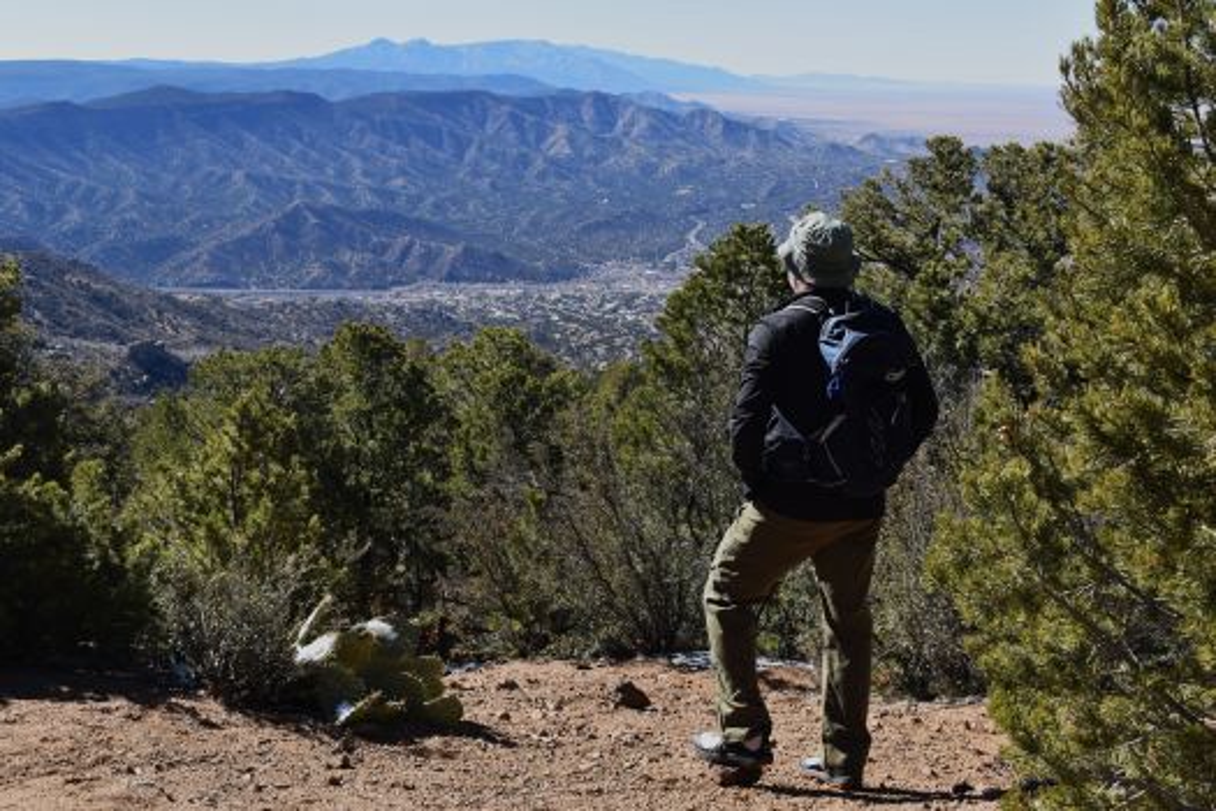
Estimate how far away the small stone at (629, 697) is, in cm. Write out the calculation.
Edge pixels: (611, 695), (648, 695)
True size ≈ 19.8 cm
Size in pixels = 648 − 611 = 37 px
Focal length ≈ 1210 px
Depth = focal length × true size / size in pixels = 1210 × 19.8 / 37 = 647.5 cm
